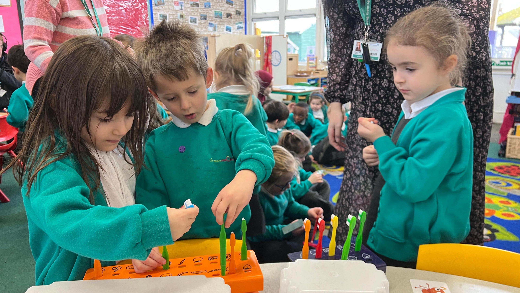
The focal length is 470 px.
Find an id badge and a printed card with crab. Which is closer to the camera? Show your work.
Id badge: at (371, 50), depth ≈ 140.9 cm
Printed card with crab: at (428, 286), depth ≈ 95.4 cm
Depths: 95.4 < 140.9
Closer: printed card with crab
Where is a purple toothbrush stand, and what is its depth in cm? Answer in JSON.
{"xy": [351, 255], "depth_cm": 98.5}
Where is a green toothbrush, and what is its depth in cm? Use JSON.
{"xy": [222, 247], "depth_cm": 87.5}
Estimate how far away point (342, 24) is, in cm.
154.4
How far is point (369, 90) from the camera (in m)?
1.48
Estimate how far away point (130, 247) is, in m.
0.75
